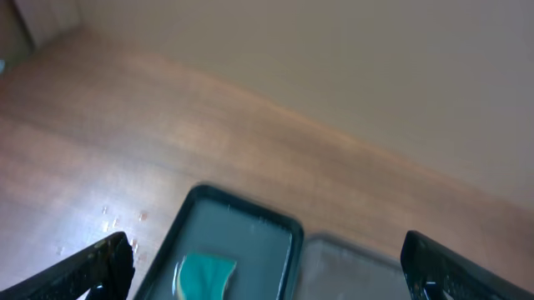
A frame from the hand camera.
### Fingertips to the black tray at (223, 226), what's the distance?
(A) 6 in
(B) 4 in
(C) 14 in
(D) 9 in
(C) 14 in

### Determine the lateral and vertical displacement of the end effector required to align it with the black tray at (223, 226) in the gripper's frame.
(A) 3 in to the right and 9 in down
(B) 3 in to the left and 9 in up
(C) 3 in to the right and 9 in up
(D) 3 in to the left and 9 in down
(D) 3 in to the left and 9 in down

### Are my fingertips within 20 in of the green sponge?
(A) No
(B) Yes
(B) Yes

